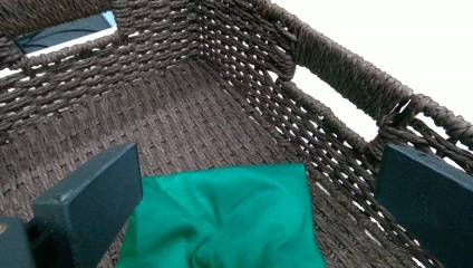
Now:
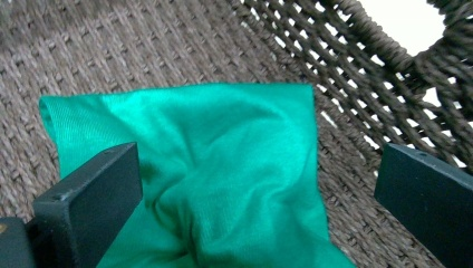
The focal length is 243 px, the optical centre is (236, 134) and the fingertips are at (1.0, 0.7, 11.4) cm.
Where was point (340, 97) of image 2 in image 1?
[328, 171]
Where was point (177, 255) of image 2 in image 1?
out of view
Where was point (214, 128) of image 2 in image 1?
[234, 199]
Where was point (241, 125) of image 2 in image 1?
[253, 196]
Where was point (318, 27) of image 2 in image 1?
[304, 122]
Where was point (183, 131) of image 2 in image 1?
[212, 201]
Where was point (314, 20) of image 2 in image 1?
[300, 117]
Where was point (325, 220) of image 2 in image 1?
out of view
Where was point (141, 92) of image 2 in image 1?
[182, 174]
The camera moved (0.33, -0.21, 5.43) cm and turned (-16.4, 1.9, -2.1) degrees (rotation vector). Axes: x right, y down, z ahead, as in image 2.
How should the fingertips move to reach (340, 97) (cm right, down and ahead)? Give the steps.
In image 1: (328, 171)
Lens distortion: small
Without the rotation = (328, 171) rotated by (16.4, -1.9, 2.1) degrees = (318, 104)
Shift in x = 318 - 340 = -22 px
Pixels from centre = 318 - 236 = 82 px
Depth = (focal length * move right - pixels from centre * move ahead) / shift = (243 * 0.33 - 82 * 5.43) / (-22) = (80.19 - 445.26) / (-22) = -365.07 / (-22) = 16.6 cm
Right of the camera = (x - centre x) * depth / focal length = (340 - 236) * 16.6 / 243 = 7.1 cm
Down from the camera = (y - centre y) * depth / focal length = (97 - 134) * 16.6 / 243 = -2.5 cm
Offset = (right, down, depth) - fingertips = (7.1, -2.5, 16.6) - (1.0, 0.7, 11.4) = (6.1, -3.2, 5.2) cm
Would closing now pinch that exact spot? no
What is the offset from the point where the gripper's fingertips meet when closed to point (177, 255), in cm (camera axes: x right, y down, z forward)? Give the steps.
In image 1: out of view, so can't triangulate
Estimated depth ≈ 12.0 cm
Right of the camera = (x - centre x) * depth / focal length = (177 - 236) * 12.0 / 243 = -2.9 cm
Down from the camera = (y - centre y) * depth / focal length = (255 - 134) * 12.0 / 243 = 6.0 cm
Offset = (right, down, depth) - fingertips = (-2.9, 6.0, 12.0) - (1.0, 0.7, 11.4) = (-3.9, 5.3, 0.6) cm
Would closing now pinch that exact spot? no
